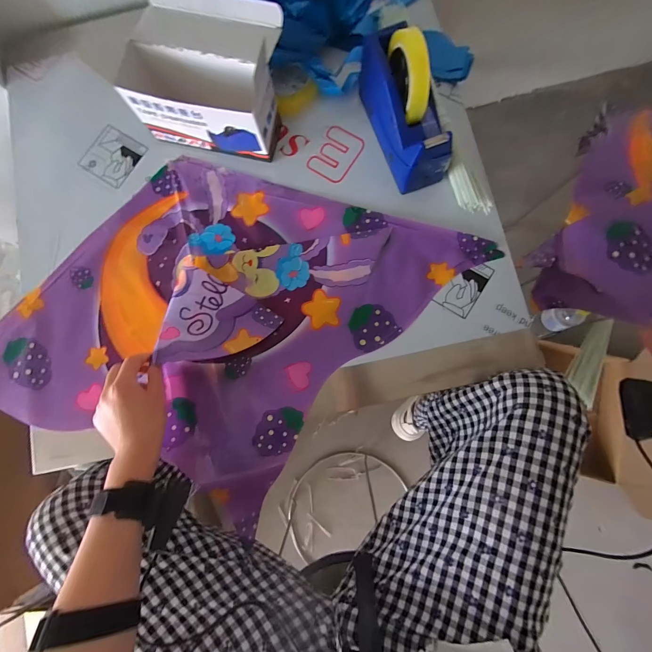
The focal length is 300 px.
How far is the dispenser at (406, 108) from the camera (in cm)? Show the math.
Edge pixels: (382, 28), (426, 187)
Physical span ~ 23.8 cm
Span in pixels = sqrt((426 - 382)**2 + (187 - 28)**2) = 165 px
Distance = focal length * physical span / span in pixels = 300 * 23.8 / 165 = 43.3 cm
